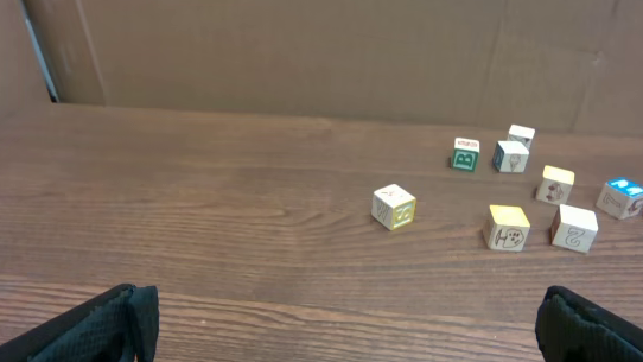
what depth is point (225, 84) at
64.6 cm
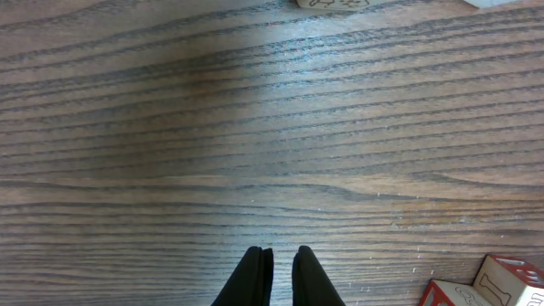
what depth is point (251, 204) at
16.2 cm
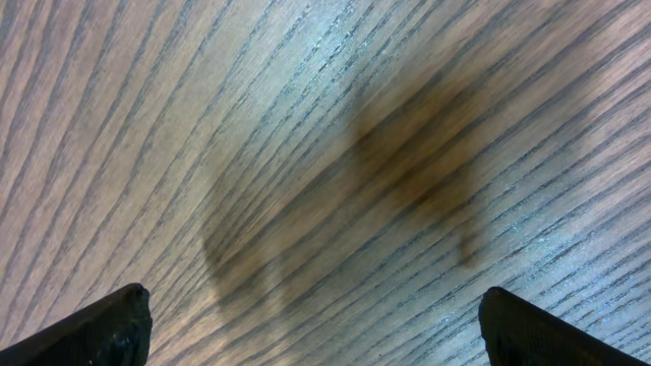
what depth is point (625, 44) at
8.5 cm
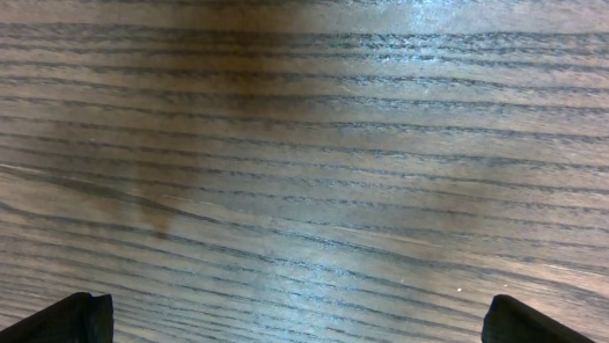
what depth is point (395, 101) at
10.3 cm
